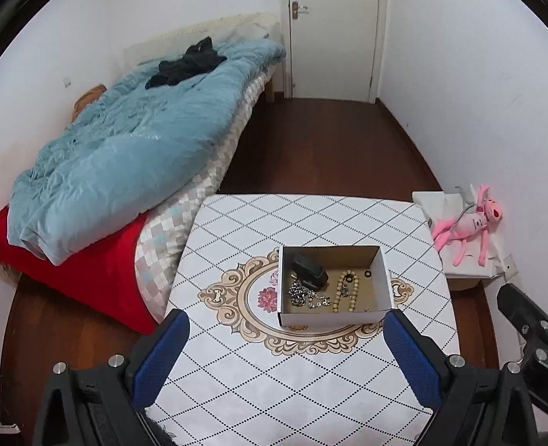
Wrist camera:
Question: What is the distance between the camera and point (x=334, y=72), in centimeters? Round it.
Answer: About 190 centimeters.

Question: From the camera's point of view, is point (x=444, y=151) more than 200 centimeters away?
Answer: No.

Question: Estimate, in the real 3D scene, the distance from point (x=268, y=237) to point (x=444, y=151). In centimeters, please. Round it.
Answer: About 120 centimeters.

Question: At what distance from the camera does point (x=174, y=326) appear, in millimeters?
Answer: About 91 millimeters.

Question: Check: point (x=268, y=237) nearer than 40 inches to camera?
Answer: Yes.

